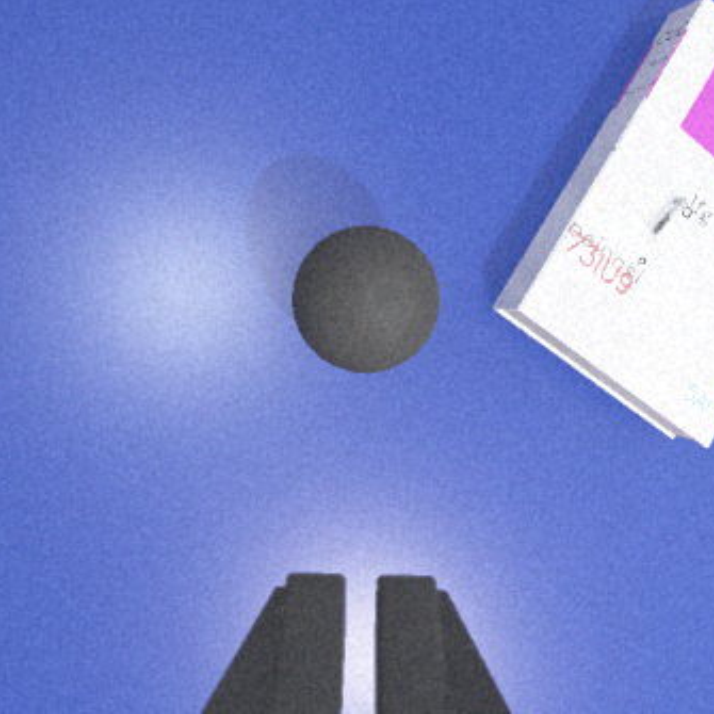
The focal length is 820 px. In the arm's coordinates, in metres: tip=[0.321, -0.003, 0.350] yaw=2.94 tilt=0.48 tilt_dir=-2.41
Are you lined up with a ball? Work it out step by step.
Ball: at (365, 299)
Where the gripper would land: (170, 364)
Gap right in the image ~ 0.073 m
Gap up in the image ~ 0.032 m
Image right, in the arm's axes = (cos(yaw), sin(yaw)) = (cos(2.94), sin(2.94)) = (-0.980, 0.200)
Image up, in the arm's axes = (-sin(yaw), cos(yaw)) = (-0.200, -0.980)
Move = gap right * image right + gap up * image up = 0.073 * (-0.980, 0.200) + 0.032 * (-0.200, -0.980) = (-0.078, -0.017) m
Goal = tip + move = (0.321, -0.003) + (-0.078, -0.017) = (0.243, -0.020) m
Distance to move = sqrt((-0.078)**2 + (-0.017)**2) = 0.080 m
Lined up (within 0.02 m)? 0.080 >= 0.02, so no
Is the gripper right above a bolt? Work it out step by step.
Bolt: at (670, 214)
Where the gripper would land: (170, 364)
Gap right in the image ~ 0.243 m
Gap up in the image ~ 0.079 m
Image right, in the arm's axes = (cos(yaw), sin(yaw)) = (cos(2.94), sin(2.94)) = (-0.980, 0.200)
Image up, in the arm's axes = (-sin(yaw), cos(yaw)) = (-0.200, -0.980)
Move = gap right * image right + gap up * image up = 0.243 * (-0.980, 0.200) + 0.079 * (-0.200, -0.980) = (-0.254, -0.029) m
Goal = tip + move = (0.321, -0.003) + (-0.254, -0.029) = (0.067, -0.032) m
Distance to move = sqrt((-0.254)**2 + (-0.029)**2) = 0.256 m
Lined up (within 0.02 m)? 0.256 >= 0.02, so no
